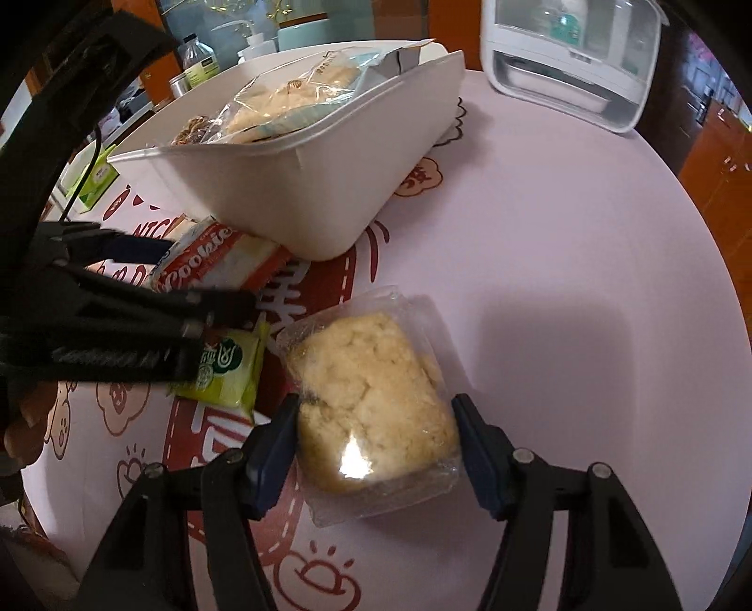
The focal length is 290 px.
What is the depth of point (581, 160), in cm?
20.6
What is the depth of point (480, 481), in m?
0.075
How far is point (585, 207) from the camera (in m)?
0.174
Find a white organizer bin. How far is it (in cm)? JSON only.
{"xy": [309, 189], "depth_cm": 10.7}
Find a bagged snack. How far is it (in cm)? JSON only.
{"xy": [377, 427], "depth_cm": 9.3}
